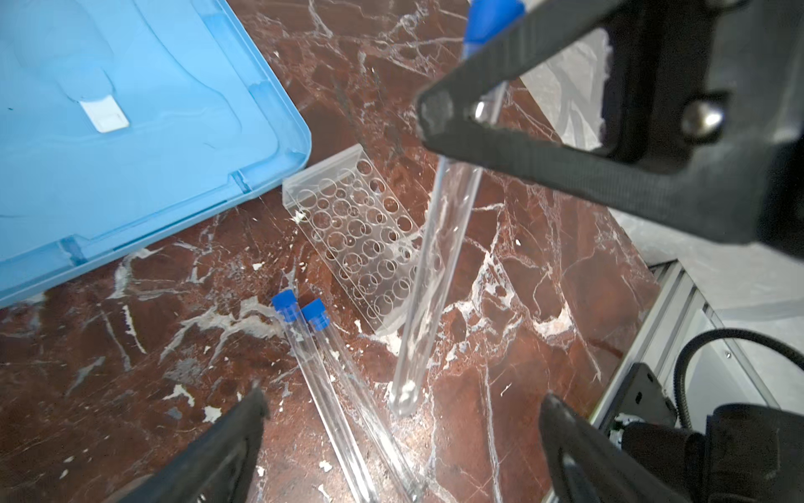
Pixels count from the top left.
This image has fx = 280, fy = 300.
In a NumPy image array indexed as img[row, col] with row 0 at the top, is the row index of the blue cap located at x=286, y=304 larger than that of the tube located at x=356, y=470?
no
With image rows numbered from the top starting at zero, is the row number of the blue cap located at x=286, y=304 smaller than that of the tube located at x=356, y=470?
yes
